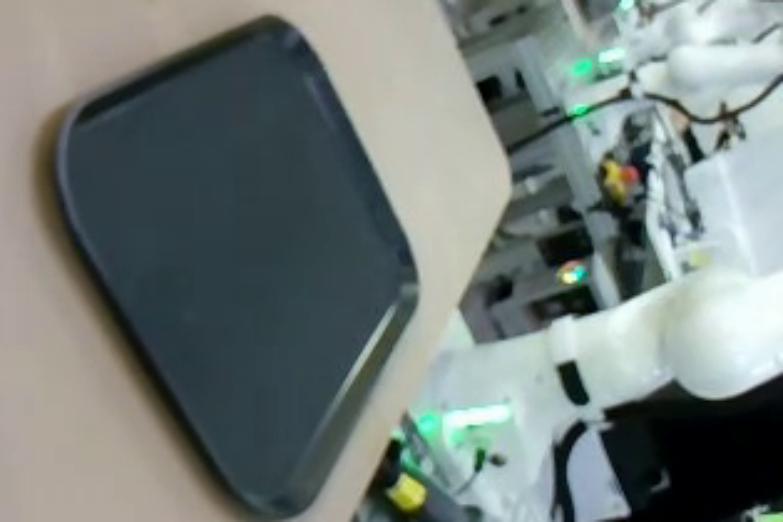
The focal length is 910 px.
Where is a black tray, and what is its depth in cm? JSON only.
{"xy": [237, 232], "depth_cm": 56.4}
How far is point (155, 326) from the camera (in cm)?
46.4
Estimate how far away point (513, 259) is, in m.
2.681
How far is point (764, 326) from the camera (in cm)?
88.6
